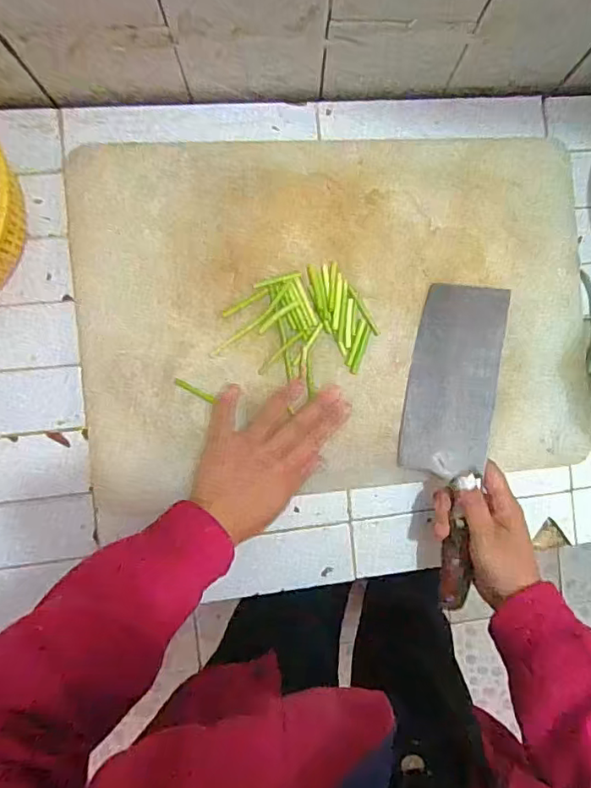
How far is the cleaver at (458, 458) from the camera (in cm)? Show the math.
Edges: (489, 287), (443, 608)
Physical span ≈ 30.8 cm
Span in the image = √((489 - 443)² + (608 - 287)²) = 324 px
Focal length ≈ 550 px
Distance = focal length · physical span / span in the image = 550 · 30.8 / 324 = 52.3 cm
